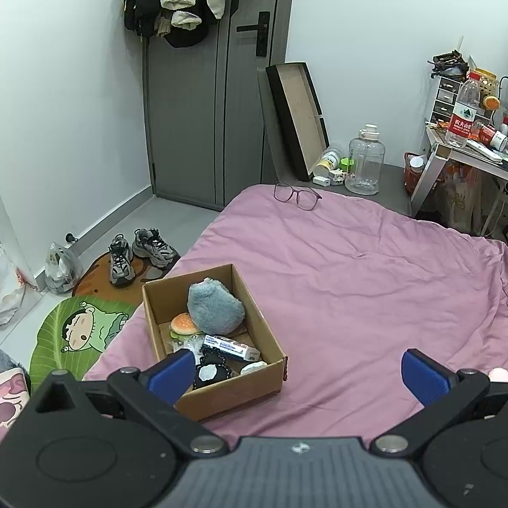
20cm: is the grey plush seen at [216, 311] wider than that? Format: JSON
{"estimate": false}
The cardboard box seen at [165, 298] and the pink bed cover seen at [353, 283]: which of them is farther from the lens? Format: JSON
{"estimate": "pink bed cover"}
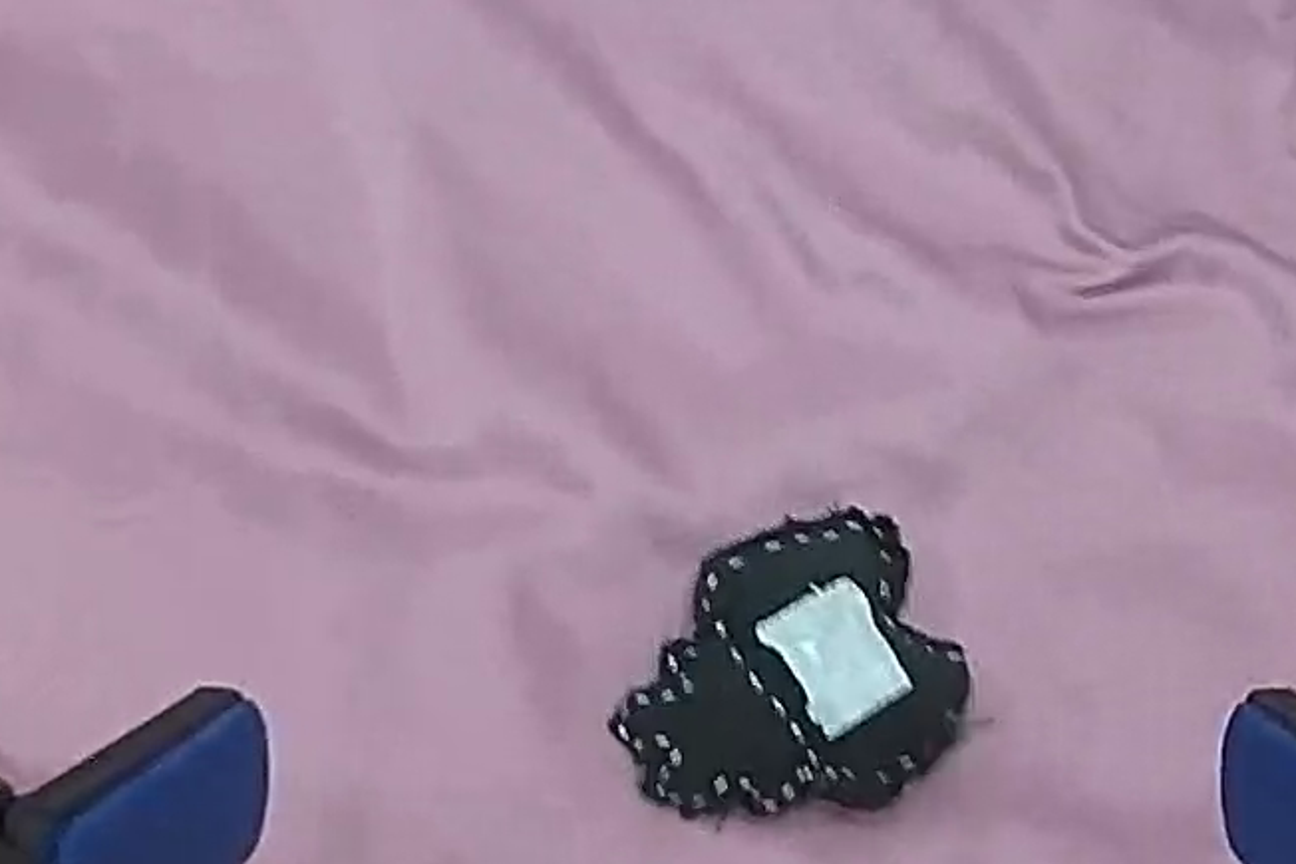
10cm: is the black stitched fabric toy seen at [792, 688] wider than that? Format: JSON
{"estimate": false}
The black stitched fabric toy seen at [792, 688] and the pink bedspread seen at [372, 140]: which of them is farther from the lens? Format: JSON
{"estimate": "pink bedspread"}
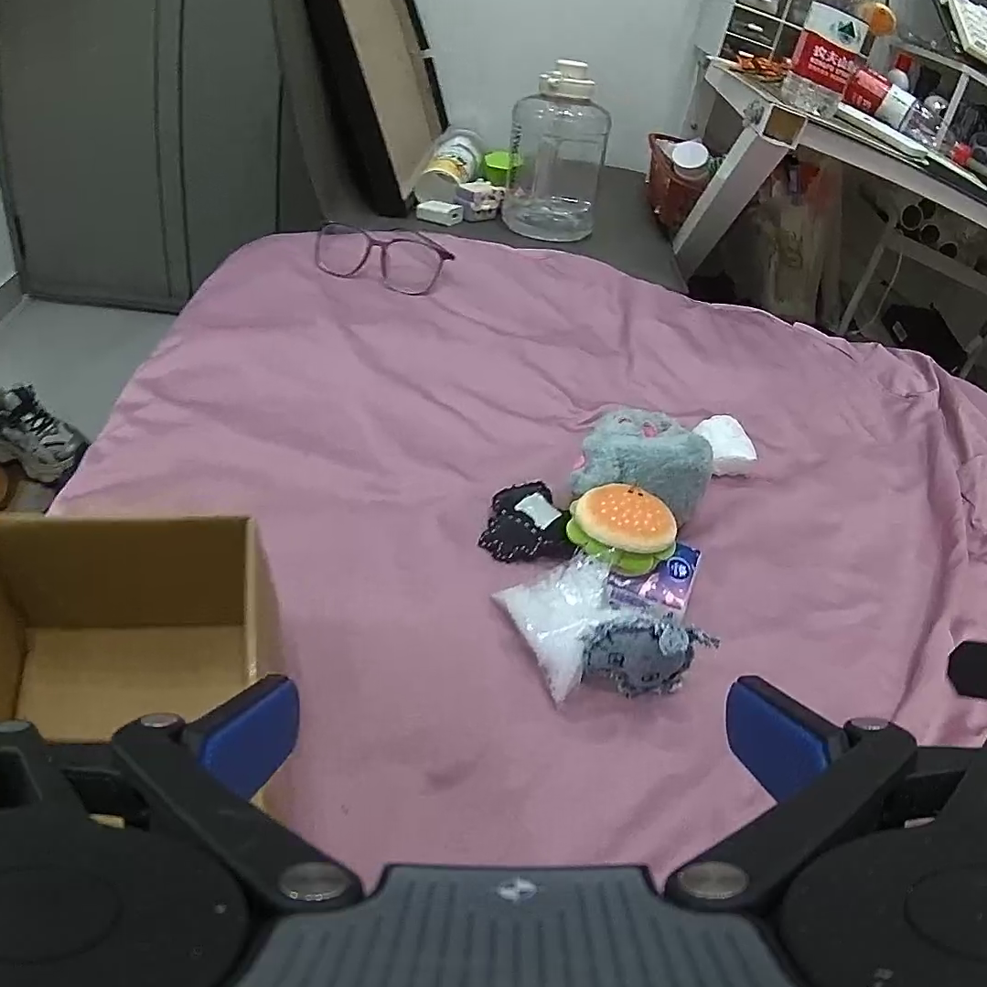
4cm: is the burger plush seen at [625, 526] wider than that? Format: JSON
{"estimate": true}
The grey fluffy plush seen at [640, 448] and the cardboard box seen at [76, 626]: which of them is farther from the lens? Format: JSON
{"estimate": "grey fluffy plush"}
